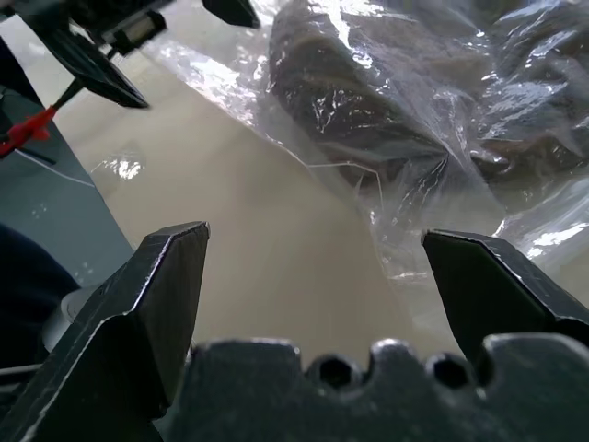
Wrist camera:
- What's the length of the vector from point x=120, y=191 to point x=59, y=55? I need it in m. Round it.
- 0.11 m
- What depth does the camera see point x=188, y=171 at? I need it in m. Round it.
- 0.26 m
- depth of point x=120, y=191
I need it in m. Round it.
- 0.28 m
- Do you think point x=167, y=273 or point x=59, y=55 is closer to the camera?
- point x=167, y=273
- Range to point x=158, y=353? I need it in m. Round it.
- 0.06 m
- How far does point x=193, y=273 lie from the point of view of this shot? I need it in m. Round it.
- 0.09 m
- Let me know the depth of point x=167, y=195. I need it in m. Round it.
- 0.26 m
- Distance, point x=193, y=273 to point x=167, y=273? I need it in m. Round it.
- 0.02 m
